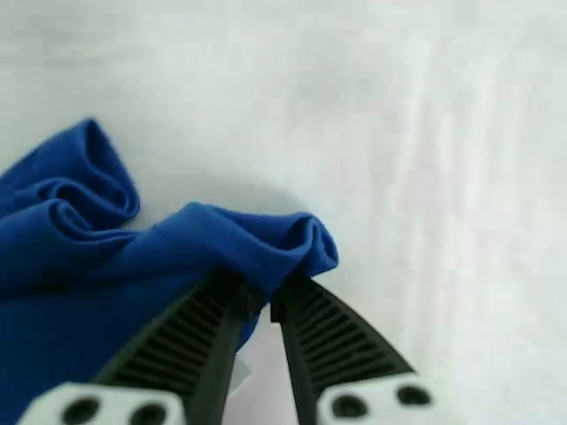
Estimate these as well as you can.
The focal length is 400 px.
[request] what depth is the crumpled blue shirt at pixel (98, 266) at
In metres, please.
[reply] 0.12 metres
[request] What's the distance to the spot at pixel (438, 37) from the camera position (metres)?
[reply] 0.10 metres
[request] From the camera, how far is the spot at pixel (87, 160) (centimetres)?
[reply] 12 centimetres
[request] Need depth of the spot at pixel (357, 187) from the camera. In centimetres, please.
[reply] 12 centimetres
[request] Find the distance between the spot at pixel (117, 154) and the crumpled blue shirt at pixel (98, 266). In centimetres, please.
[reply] 3 centimetres
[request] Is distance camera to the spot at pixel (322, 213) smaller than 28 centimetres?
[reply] yes
